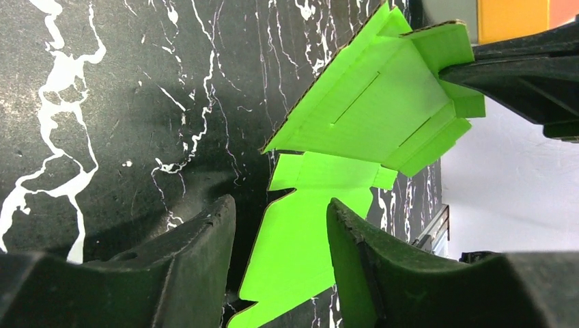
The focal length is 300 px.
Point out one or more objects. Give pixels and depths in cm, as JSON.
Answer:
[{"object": "flat green card", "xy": [300, 240], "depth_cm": 20.4}, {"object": "raised panel", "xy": [382, 109], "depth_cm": 17.5}]

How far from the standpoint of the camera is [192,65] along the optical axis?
0.542ft

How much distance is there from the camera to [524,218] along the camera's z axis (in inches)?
25.16

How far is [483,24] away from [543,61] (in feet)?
1.226

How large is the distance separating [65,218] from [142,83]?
0.228ft

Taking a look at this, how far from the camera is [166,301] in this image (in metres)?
0.060

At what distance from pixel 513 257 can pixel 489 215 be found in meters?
0.794

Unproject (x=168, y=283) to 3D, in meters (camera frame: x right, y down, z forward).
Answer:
(-0.024, 0.024, 0.061)

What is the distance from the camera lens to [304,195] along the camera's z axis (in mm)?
188

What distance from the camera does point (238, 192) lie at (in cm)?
19.3

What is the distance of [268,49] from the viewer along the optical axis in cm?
21.5

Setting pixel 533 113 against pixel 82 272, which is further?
pixel 533 113

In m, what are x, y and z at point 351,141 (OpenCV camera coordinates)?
(0.042, -0.016, 0.184)

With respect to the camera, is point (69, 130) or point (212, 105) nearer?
point (69, 130)

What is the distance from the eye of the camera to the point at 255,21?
0.669 ft

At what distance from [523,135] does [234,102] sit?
677 millimetres

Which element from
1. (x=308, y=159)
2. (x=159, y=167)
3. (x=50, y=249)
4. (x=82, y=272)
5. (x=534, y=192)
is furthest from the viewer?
(x=534, y=192)

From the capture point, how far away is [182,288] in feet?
0.226
